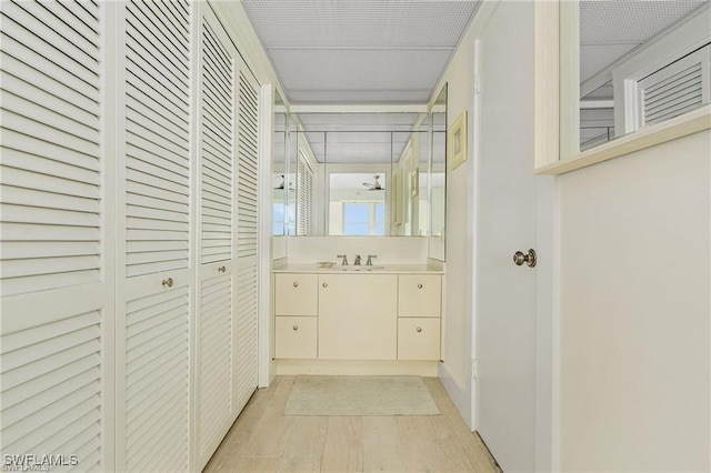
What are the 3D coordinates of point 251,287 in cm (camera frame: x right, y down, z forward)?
(-63, 31, 231)

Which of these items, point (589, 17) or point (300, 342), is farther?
point (300, 342)

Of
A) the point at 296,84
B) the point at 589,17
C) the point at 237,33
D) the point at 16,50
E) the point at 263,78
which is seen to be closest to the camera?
the point at 16,50

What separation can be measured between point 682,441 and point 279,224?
2.63 meters

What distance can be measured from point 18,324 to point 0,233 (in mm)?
170

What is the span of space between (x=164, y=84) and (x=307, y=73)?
62.6 inches

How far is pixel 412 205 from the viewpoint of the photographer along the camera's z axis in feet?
10.1

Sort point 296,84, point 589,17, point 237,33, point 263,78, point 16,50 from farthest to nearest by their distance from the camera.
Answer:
point 296,84 → point 263,78 → point 237,33 → point 589,17 → point 16,50

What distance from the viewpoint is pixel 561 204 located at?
3.91 feet

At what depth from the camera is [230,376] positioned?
1.92 m

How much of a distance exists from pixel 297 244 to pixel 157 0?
2.19 meters

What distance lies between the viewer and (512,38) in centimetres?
155

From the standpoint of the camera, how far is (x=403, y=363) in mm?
2766

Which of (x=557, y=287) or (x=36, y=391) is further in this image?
(x=557, y=287)

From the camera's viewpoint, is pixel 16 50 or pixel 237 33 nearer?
pixel 16 50

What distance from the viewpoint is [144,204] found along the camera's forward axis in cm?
113

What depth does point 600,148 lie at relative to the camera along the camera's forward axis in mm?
938

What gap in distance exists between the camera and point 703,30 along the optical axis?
2.18 feet

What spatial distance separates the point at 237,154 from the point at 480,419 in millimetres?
1825

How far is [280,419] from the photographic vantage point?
2092 millimetres

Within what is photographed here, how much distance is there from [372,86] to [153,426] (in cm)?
250

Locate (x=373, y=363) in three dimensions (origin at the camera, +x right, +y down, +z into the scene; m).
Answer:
(0.13, 0.92, 2.76)

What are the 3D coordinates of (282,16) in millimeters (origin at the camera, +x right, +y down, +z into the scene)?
(-382, -1158, 2004)
